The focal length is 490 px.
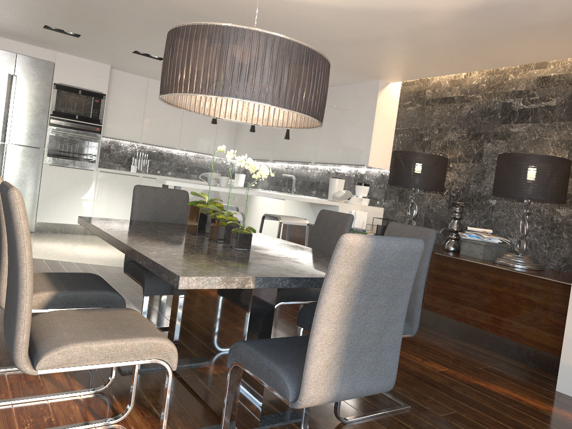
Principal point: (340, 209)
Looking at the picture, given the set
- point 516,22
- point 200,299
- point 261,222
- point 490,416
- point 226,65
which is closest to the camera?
point 226,65

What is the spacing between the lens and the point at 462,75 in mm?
5287

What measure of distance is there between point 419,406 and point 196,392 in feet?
3.86

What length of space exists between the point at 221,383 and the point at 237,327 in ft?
0.96

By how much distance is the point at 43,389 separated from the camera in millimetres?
2273

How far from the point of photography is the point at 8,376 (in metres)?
2.35

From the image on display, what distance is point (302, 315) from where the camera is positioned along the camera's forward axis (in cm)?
257

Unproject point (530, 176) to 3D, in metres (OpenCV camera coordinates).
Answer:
(1.52, -0.26, 3.93)

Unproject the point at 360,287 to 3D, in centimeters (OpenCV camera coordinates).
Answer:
(6, 24, 154)

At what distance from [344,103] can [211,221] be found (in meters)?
4.12

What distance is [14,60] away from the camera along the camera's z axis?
6.41 metres

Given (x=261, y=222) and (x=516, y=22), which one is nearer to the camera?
(x=516, y=22)

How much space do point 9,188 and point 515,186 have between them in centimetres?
349

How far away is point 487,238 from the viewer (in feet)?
14.4

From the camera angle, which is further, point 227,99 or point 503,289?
point 503,289

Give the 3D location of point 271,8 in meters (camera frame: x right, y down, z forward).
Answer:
(-0.55, -1.63, 3.98)

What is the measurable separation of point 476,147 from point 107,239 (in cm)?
384

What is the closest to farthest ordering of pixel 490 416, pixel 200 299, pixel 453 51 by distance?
pixel 200 299, pixel 490 416, pixel 453 51

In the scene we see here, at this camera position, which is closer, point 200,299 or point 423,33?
point 200,299

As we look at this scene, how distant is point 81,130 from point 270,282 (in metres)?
6.47

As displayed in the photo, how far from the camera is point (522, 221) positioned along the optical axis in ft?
13.9

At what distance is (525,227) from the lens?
4155 mm

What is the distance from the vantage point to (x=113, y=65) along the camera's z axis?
7093 mm
